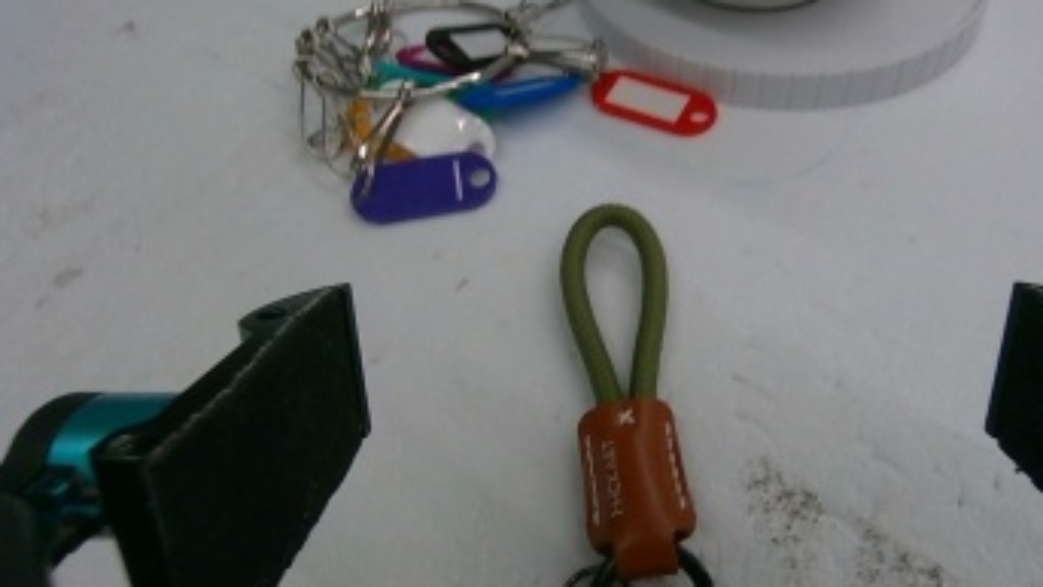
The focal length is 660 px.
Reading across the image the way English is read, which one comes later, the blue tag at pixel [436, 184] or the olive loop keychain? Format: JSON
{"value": "the olive loop keychain"}

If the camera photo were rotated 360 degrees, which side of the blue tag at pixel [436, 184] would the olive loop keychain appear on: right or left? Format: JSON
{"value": "right"}

